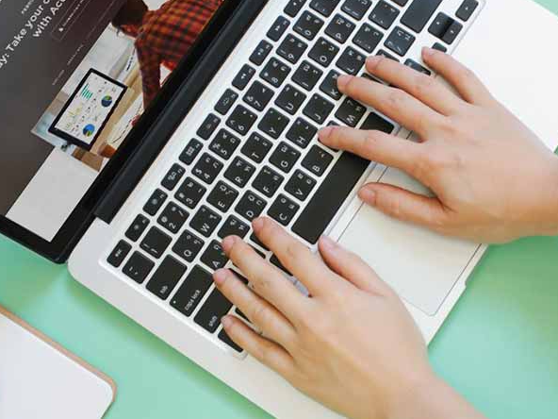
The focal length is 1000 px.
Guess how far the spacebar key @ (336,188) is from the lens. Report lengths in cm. 63.2
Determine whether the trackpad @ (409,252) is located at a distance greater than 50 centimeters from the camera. yep
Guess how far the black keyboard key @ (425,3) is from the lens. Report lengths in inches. 25.3
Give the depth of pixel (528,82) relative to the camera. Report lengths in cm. 64.4
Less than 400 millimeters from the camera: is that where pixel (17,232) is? nope
